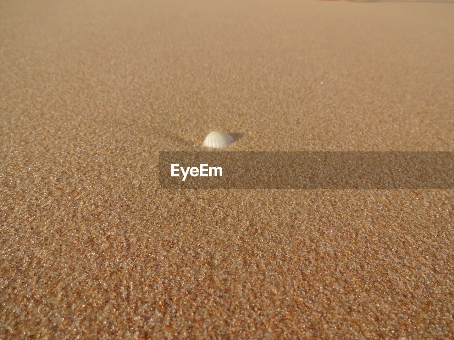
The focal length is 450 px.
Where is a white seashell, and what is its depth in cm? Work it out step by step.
Location: (217, 140)
Edge pixels: (203, 142), (233, 139)
Apparent size = sqrt((233 - 203)**2 + (142 - 139)**2) = 30 px
Physical size ~ 1.9 cm
Depth = focal length * physical size / apparent size = 450 * 1.9 / 30 = 28.5 cm
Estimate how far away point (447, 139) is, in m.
0.302
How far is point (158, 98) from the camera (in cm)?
34.1
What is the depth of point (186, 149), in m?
0.285
